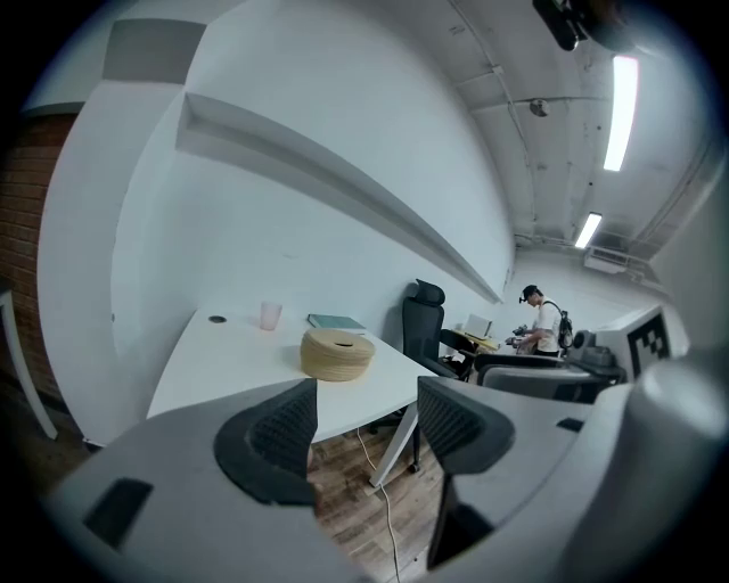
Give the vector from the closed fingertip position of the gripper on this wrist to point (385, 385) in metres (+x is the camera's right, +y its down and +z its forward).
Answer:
(0.047, 0.231, 0.365)

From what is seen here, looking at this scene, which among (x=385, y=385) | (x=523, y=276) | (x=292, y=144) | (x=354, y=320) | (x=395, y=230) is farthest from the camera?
(x=523, y=276)

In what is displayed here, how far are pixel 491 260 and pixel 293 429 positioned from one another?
290.4 centimetres

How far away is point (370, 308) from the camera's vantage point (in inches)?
43.23

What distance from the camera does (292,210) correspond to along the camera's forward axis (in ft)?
2.212

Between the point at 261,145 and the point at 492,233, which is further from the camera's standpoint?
the point at 492,233

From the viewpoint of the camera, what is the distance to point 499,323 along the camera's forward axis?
12.915ft

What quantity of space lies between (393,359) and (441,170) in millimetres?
1265

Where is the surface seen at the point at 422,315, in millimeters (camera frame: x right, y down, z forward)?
(407, 186, 1233)

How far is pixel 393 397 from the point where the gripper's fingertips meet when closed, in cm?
39.9

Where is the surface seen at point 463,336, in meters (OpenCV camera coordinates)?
(1.022, 0.487, 1.662)

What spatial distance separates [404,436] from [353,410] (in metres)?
0.477

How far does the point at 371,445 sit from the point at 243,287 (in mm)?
1200

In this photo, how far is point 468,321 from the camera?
2.012 m

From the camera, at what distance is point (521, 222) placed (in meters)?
2.960

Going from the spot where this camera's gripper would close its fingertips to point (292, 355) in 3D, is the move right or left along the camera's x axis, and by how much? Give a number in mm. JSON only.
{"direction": "left", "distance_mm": 237}

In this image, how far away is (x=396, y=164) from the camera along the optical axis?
767 mm

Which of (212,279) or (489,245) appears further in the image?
(489,245)

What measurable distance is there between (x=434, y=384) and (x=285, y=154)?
2.963ft

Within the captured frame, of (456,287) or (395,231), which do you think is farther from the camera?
(456,287)

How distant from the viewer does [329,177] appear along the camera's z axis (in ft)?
2.407

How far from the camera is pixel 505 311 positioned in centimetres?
389.2

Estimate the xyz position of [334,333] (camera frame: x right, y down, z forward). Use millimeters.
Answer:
(-103, 133, 525)

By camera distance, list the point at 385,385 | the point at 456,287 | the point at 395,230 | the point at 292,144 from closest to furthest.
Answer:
the point at 385,385, the point at 292,144, the point at 395,230, the point at 456,287

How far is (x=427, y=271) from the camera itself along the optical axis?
56.02 inches

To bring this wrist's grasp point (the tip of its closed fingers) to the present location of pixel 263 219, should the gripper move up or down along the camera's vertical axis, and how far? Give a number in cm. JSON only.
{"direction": "up", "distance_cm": 34.9}

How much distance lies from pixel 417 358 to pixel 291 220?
45.87 inches
